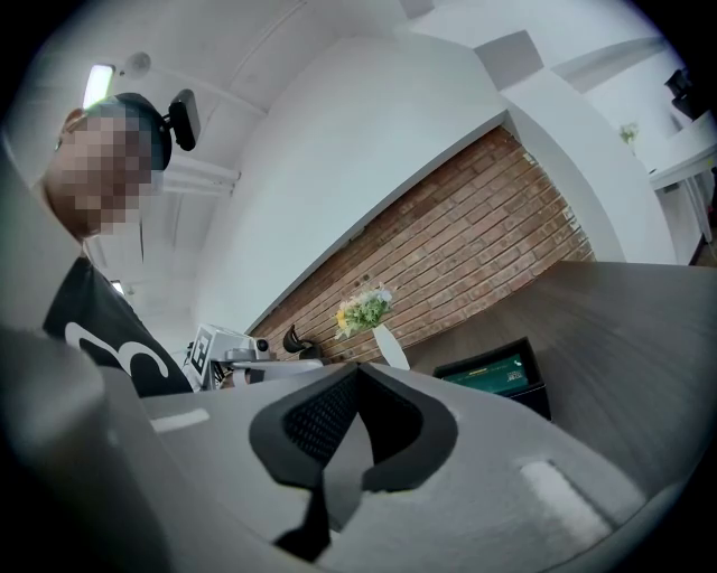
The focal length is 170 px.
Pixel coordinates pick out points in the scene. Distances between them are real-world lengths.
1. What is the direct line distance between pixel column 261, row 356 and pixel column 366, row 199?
74.3 centimeters
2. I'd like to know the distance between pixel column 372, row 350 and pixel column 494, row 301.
69.3 centimeters
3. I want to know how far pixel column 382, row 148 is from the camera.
66.4 centimeters
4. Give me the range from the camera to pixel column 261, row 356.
19.5 centimeters
